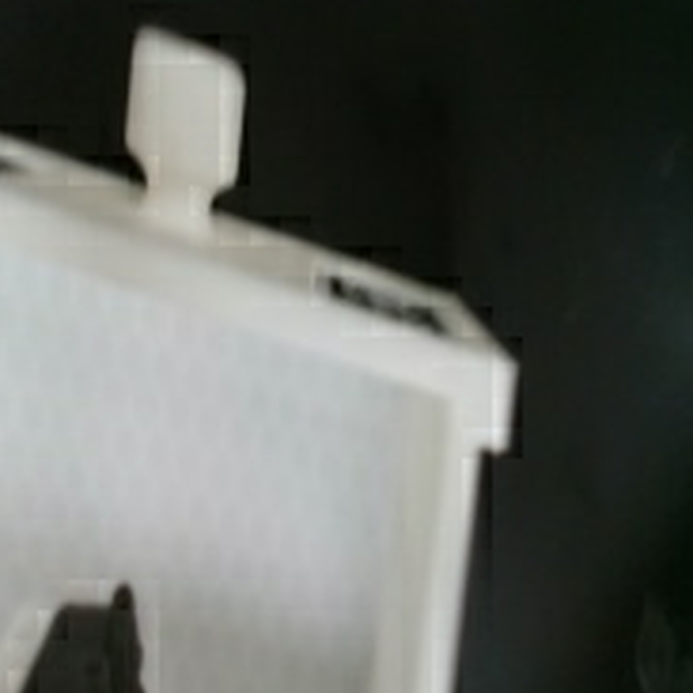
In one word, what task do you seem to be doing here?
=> Assembly
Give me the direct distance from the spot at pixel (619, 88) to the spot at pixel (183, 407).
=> 10.2 centimetres
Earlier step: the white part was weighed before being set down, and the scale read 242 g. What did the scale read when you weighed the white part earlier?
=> 242 g
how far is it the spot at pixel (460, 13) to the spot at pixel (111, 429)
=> 9.1 centimetres
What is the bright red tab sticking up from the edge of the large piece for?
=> The tab sticking up from the edge is white, not red, and its purpose isn't clear from the photo.
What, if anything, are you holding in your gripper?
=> You don't appear to be holding anything in the part of the gripper that's visible.
